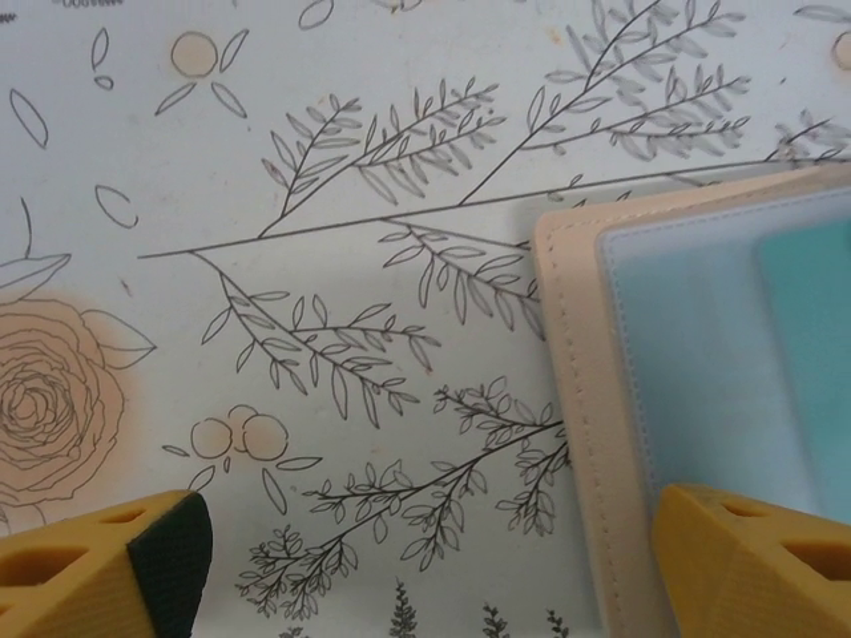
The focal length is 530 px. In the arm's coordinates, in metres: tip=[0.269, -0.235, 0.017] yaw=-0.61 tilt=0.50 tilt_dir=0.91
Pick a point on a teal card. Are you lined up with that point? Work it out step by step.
Teal card: at (811, 332)
Where the gripper would land: (429, 498)
Gap right in the picture ~ 0.074 m
Gap up in the picture ~ 0.031 m
Picture right, in the arm's axes = (cos(yaw), sin(yaw)) = (cos(-0.61), sin(-0.61)) = (0.820, -0.573)
Picture up, in the arm's axes = (-sin(yaw), cos(yaw)) = (0.573, 0.820)
Move = gap right * picture right + gap up * picture up = 0.074 * (0.820, -0.573) + 0.031 * (0.573, 0.820) = (0.078, -0.017) m
New position = tip + move = (0.269, -0.235) + (0.078, -0.017) = (0.347, -0.252) m
Length of the move = sqrt(0.078**2 + (-0.017)**2) = 0.080 m
Lined up (within 0.02 m)? 0.080 >= 0.02, so no
